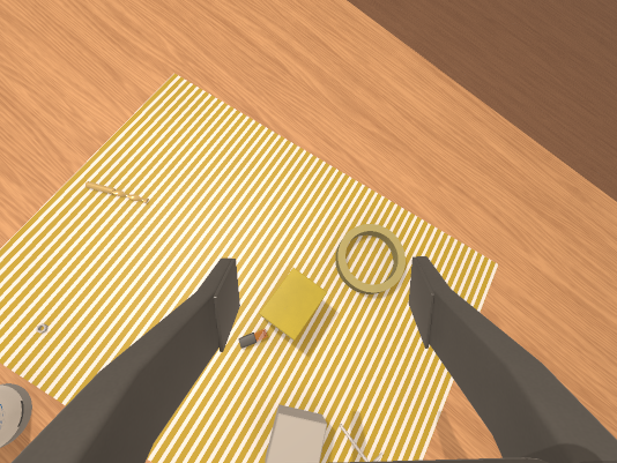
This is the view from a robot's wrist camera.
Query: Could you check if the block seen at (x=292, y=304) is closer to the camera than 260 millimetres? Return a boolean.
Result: false
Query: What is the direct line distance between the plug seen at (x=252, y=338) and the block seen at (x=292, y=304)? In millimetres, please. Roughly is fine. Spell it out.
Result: ninety millimetres
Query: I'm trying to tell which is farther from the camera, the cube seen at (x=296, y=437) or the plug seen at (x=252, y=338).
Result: the plug
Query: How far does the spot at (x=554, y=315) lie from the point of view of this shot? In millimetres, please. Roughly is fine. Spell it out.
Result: five hundred thirty-five millimetres
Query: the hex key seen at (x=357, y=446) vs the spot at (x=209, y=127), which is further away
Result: the spot at (x=209, y=127)
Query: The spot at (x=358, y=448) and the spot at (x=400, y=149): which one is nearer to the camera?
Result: the spot at (x=358, y=448)
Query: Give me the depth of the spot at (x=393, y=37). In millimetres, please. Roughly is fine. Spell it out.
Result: six hundred fifty millimetres
